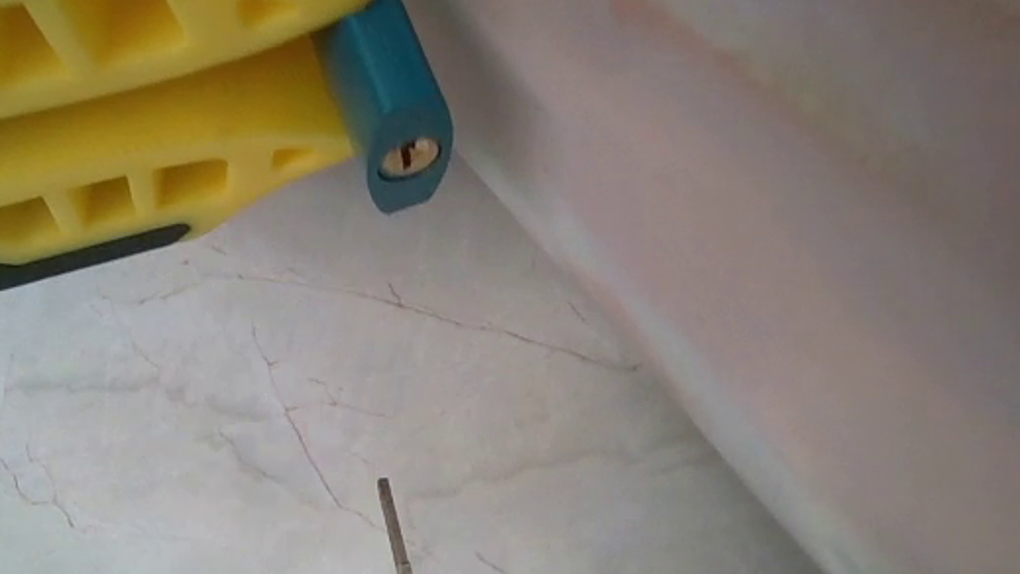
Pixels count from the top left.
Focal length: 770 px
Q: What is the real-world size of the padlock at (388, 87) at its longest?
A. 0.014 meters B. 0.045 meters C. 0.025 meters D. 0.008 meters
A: C.
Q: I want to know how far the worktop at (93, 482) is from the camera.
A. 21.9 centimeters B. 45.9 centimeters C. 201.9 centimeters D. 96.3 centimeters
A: A.
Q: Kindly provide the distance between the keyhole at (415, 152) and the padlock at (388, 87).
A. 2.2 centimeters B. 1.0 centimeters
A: B.
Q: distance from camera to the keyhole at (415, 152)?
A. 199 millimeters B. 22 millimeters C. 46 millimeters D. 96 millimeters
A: D.
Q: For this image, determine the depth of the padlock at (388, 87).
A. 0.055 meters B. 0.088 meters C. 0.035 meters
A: B.
